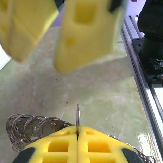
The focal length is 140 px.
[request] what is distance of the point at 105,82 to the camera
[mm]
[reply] 345
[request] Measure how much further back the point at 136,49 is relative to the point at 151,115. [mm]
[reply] 148
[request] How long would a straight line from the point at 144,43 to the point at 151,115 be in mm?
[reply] 184
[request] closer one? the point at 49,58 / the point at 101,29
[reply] point at 101,29
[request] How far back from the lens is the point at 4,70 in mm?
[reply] 416
